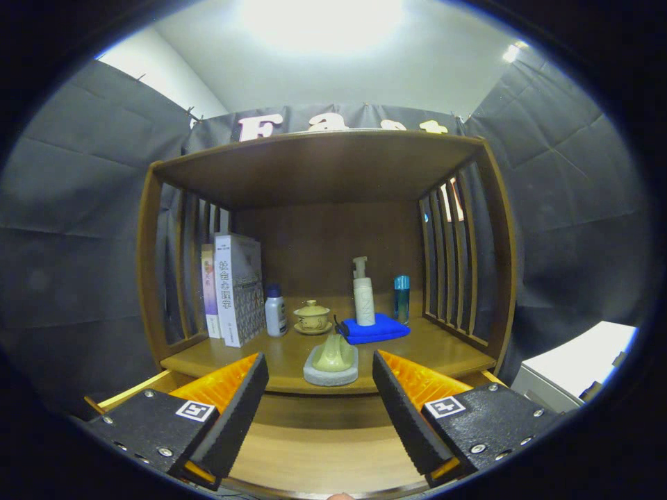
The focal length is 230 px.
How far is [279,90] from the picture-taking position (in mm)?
2032

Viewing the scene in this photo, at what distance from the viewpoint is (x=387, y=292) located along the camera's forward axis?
0.61 metres

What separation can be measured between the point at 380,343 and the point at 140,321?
91.4cm

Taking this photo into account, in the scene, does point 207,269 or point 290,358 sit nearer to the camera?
point 290,358

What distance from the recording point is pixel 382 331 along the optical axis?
44.0 centimetres

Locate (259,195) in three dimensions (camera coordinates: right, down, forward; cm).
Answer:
(-17.5, -15.2, 51.3)

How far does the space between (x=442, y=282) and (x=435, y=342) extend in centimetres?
17.1

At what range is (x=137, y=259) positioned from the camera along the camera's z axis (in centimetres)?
25.5

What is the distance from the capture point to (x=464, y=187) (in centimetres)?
36.5

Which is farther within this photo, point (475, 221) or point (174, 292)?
point (475, 221)

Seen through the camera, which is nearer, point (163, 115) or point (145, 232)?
point (145, 232)

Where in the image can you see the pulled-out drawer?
(317,451)

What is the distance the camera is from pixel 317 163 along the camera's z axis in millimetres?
374

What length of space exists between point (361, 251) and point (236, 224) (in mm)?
375

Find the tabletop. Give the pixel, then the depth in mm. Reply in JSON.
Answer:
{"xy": [435, 351], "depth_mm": 342}

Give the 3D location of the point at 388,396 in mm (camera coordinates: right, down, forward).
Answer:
(32, 93, 99)

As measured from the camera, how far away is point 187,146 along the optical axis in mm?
1074

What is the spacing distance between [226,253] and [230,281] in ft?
0.20

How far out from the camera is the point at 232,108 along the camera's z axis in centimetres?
226.1
